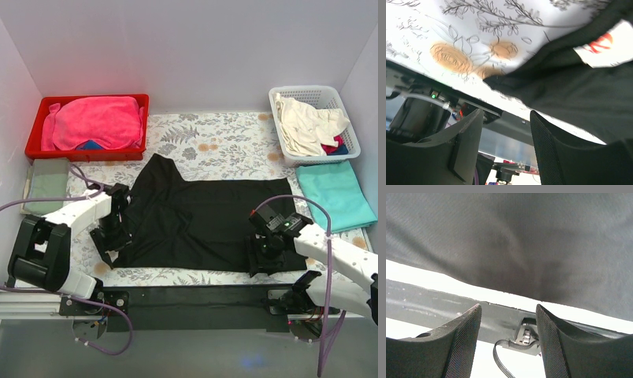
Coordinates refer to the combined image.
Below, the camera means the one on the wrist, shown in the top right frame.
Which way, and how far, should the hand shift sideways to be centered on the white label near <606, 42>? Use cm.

5.7 cm to the right, more or less.

